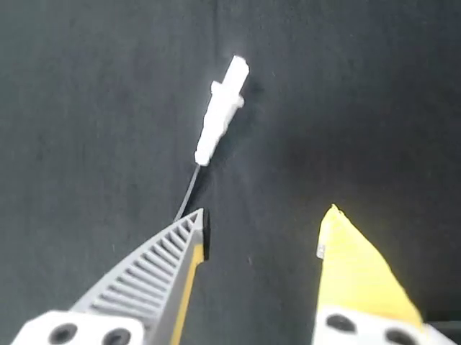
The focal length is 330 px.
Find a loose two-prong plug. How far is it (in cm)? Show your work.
Position in the image: (220, 111)
Opposite edges: (212, 155), (236, 55)
Apparent size = √((236 − 212)² + (155 − 55)²) = 103 px
True size ≈ 5.2 cm
Distance = focal length × true size / apparent size = 330 × 5.2 / 103 = 16.7 cm
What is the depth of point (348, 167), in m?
0.16
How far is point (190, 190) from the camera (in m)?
0.18
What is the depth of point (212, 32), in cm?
16.7
